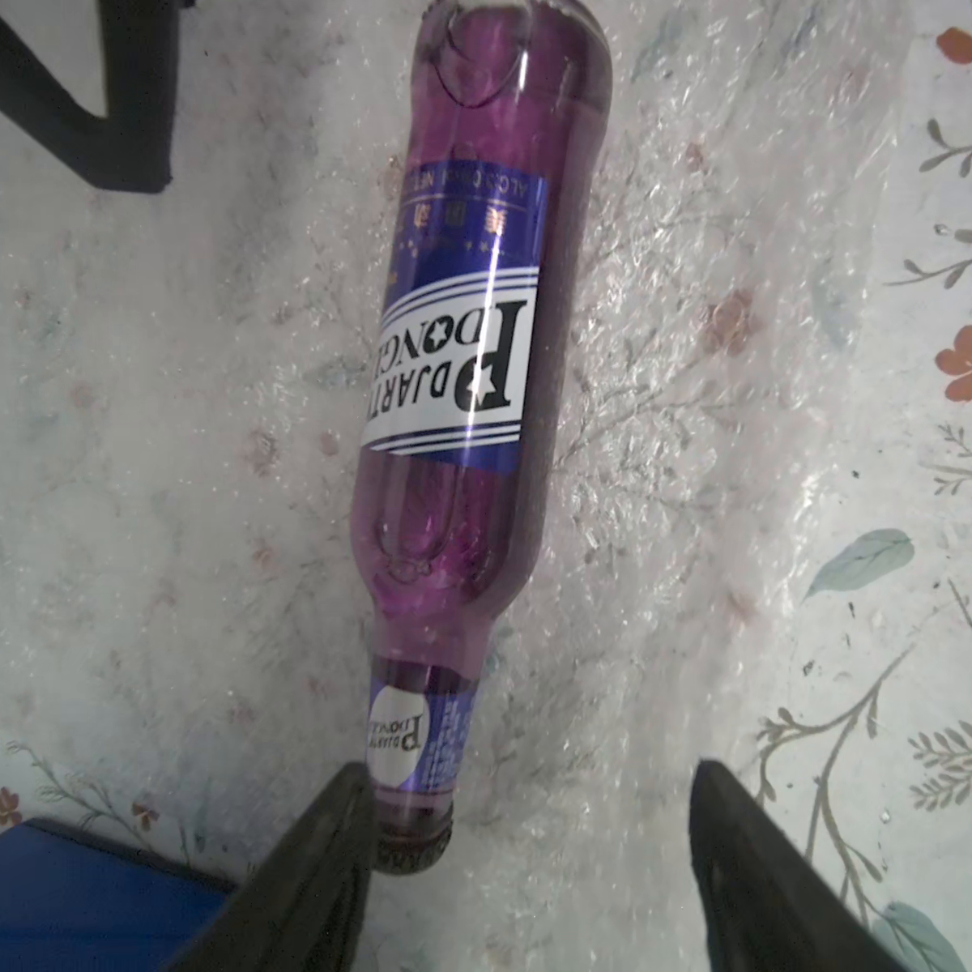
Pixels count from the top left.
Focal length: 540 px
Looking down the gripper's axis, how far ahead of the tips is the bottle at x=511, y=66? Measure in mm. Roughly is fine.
Roughly 95 millimeters ahead of the tips.
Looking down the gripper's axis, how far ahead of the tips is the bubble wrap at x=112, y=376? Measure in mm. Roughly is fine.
Roughly 146 millimeters ahead of the tips.
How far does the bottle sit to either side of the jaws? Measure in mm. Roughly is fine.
About 7 millimeters to the left, I think.
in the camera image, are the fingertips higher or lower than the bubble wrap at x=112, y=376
The fingertips are lower in the camera image.
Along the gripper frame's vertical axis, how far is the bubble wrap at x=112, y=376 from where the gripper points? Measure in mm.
Shift 26 millimeters up.
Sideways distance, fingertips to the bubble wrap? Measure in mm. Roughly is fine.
Probably 168 millimeters to the left.
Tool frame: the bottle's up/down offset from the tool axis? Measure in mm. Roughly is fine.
112 millimeters up.
